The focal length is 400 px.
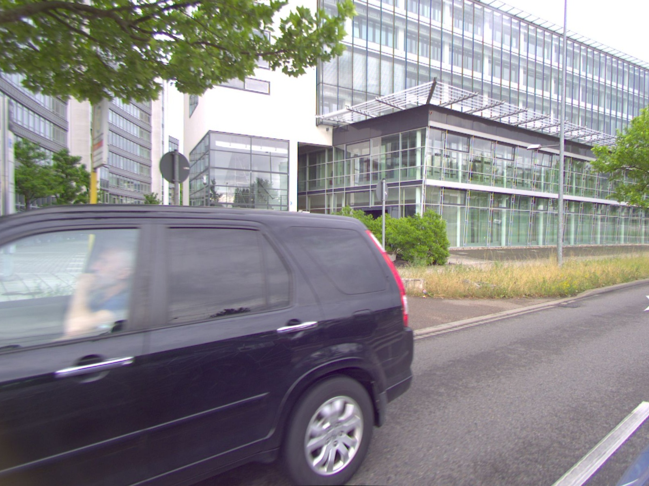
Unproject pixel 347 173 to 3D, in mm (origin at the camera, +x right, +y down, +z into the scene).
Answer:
(1764, -4997, 30188)

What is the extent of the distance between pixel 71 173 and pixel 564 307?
1788 inches

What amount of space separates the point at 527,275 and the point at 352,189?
1924cm

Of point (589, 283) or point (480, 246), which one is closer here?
point (589, 283)

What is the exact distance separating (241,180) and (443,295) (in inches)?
986

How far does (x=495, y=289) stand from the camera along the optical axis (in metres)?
10.3

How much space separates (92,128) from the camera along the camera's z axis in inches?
271

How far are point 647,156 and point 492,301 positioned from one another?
69.7 feet

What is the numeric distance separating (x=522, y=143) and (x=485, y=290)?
77.4 feet

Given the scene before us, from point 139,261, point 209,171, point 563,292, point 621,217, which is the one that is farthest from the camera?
point 621,217

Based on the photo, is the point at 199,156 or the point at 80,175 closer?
the point at 199,156

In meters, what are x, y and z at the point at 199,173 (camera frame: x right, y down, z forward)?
(-9.30, -5.03, 30.44)

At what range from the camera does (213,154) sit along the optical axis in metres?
29.7

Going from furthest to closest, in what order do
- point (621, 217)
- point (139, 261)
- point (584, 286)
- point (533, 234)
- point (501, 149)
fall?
1. point (621, 217)
2. point (533, 234)
3. point (501, 149)
4. point (584, 286)
5. point (139, 261)

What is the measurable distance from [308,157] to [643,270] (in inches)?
1096

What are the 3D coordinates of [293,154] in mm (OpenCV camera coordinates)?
(-2243, -6293, 29962)

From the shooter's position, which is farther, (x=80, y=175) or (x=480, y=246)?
(x=80, y=175)

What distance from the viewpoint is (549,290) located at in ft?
35.4

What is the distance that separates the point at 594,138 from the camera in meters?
34.5

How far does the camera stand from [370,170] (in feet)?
93.5

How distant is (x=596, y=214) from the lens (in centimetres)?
3670

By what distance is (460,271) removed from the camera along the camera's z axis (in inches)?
485

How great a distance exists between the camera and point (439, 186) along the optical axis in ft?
86.0
